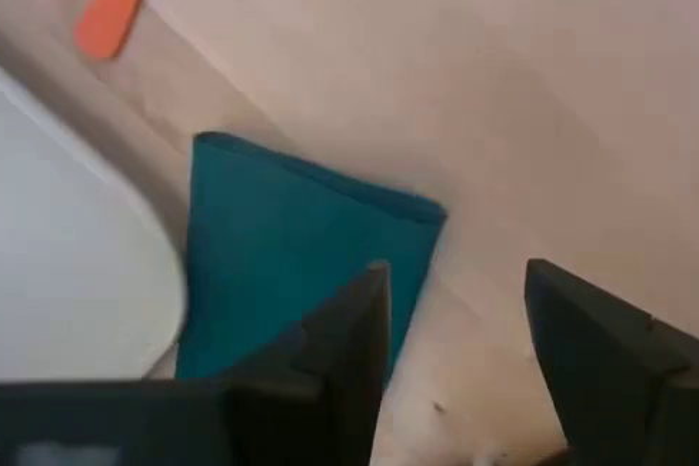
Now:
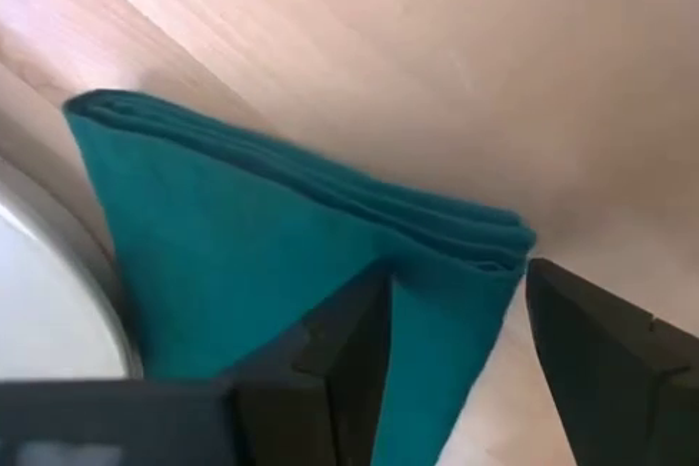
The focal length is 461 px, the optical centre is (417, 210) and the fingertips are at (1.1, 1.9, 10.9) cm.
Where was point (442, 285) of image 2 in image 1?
[398, 241]
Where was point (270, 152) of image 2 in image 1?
[303, 166]
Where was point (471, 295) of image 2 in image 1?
[410, 241]
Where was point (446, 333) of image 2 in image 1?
[399, 273]
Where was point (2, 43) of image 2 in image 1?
[145, 105]
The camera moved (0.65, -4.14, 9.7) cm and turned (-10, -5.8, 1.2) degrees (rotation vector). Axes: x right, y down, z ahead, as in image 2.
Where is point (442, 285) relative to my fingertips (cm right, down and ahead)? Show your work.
Same point in image 1: (398, 241)
Lens distortion: small
Corrected for the turn = (398, 241) rotated by (10, 5.8, -1.2) degrees = (445, 160)
Shift in y = 160 - 285 = -125 px
Pixels from centre = 160 - 210 = -50 px
Depth = (focal length * move down - pixels from centre * move ahead) / shift = (461 * (-4.14) - (-50) * 9.7) / (-125) = (-1908.54 - (-485)) / (-125) = -1423.54 / (-125) = 11.4 cm
Right of the camera = (x - centre x) * depth / focal length = (442 - 417) * 11.4 / 461 = 0.6 cm
Down from the camera = (y - centre y) * depth / focal length = (285 - 210) * 11.4 / 461 = 1.9 cm
Offset = (right, down, depth) - fingertips = (0.6, 1.9, 11.4) - (1.1, 1.9, 10.9) = (-0.5, 0.0, 0.5) cm
Between the fingers? yes
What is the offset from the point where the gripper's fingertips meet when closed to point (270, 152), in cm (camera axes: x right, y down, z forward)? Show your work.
Same point in image 1: (303, 166)
Lens distortion: small
Corrected for the turn = (303, 166) rotated by (10, 5.8, -1.2) degrees = (347, 86)
Shift in x = 347 - 270 = 77 px
Pixels from centre = 347 - 417 = -70 px
Depth = (focal length * move right - pixels from centre * move ahead) / shift = (461 * 0.65 - (-70) * 9.7) / 77 = (299.65 - (-679)) / 77 = 978.65 / 77 = 12.7 cm
Right of the camera = (x - centre x) * depth / focal length = (270 - 417) * 12.7 / 461 = -4.0 cm
Down from the camera = (y - centre y) * depth / focal length = (152 - 210) * 12.7 / 461 = -1.6 cm
Offset = (right, down, depth) - fingertips = (-4.0, -1.6, 12.7) - (1.1, 1.9, 10.9) = (-5.1, -3.5, 1.8) cm
Between the fingers? no
